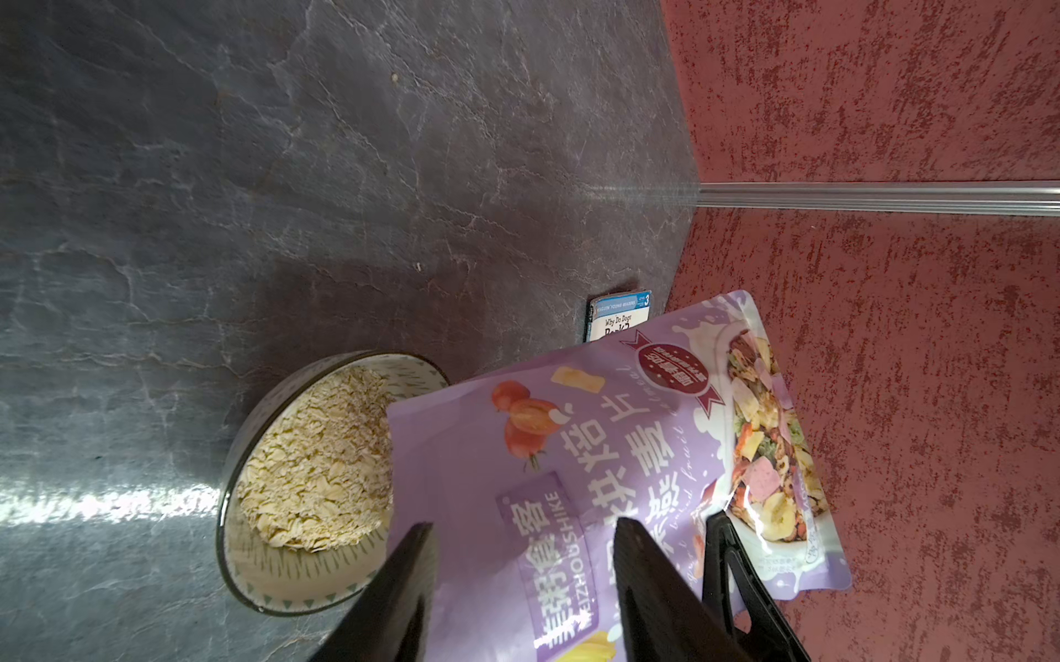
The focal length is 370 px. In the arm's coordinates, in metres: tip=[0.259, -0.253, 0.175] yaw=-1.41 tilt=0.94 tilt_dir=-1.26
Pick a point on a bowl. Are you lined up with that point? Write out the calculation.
Bowl: pixel (285, 582)
Going straight down, the gripper lands at: (262, 367)
Error right in the image ~ -0.026 m (measured parallel to the ground, though from here the point appears right of the landing spot)
Error up in the image ~ -0.074 m
Image right, in the arm's axes = (cos(yaw), sin(yaw)) = (cos(-1.41), sin(-1.41)) = (0.160, -0.987)
Image up, in the arm's axes = (-sin(yaw), cos(yaw)) = (0.987, 0.160)
Move = error right * image right + error up * image up = -0.026 * (0.160, -0.987) + (-0.074) * (0.987, 0.160) = (-0.077, 0.014) m
Goal = tip + move = (0.259, -0.253) + (-0.077, 0.014) = (0.182, -0.239) m
Distance to move = sqrt((-0.077)**2 + 0.014**2) = 0.078 m
Lined up (within 0.02 m)? 0.078 >= 0.02, so no
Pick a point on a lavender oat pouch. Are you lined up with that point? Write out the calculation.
Lavender oat pouch: pixel (646, 423)
Going straight down, the gripper lands at: (262, 367)
Error right in the image ~ 0.083 m
Error up in the image ~ -0.010 m
Image right, in the arm's axes = (cos(yaw), sin(yaw)) = (cos(-1.41), sin(-1.41)) = (0.160, -0.987)
Image up, in the arm's axes = (-sin(yaw), cos(yaw)) = (0.987, 0.160)
Move = error right * image right + error up * image up = 0.083 * (0.160, -0.987) + (-0.010) * (0.987, 0.160) = (0.003, -0.084) m
Goal = tip + move = (0.259, -0.253) + (0.003, -0.084) = (0.262, -0.337) m
Distance to move = sqrt(0.003**2 + (-0.084)**2) = 0.084 m
Lined up (within 0.02 m)? 0.084 >= 0.02, so no
